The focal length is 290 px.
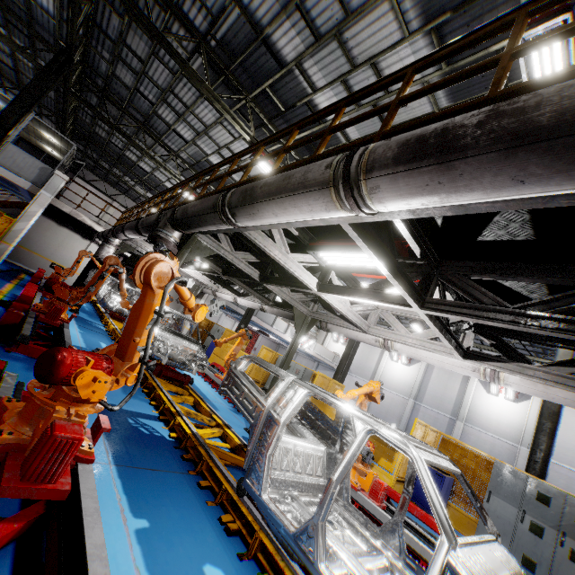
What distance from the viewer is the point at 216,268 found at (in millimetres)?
8453

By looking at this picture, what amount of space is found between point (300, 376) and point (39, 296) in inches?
403

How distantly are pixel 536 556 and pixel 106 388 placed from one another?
31.8 ft

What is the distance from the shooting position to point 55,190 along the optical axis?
588 inches

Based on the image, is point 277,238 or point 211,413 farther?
point 211,413

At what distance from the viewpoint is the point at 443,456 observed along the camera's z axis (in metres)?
3.30

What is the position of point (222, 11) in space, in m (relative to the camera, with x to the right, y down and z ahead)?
(-1.68, -7.12, 7.41)

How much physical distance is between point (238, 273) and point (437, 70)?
6692 millimetres

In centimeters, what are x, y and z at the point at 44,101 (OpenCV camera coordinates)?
(-1459, -1114, 1727)

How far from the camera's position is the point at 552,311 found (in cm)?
297

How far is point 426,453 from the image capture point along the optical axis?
2928mm

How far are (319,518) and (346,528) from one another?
1.86m

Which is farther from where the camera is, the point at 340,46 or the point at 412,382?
the point at 412,382

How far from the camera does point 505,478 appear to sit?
24.3 feet

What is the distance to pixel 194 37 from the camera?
8.36 m

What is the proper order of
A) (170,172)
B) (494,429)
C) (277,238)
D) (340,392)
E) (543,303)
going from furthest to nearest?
(494,429), (170,172), (340,392), (277,238), (543,303)

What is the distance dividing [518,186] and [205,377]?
37.6 ft

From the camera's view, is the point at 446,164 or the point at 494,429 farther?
the point at 494,429

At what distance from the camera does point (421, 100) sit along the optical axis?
7211 millimetres

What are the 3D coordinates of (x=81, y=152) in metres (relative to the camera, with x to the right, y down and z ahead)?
(-13.58, -8.91, 18.94)

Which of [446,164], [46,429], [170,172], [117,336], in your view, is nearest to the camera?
[446,164]

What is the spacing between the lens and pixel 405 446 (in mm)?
2643

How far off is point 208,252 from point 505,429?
2526cm
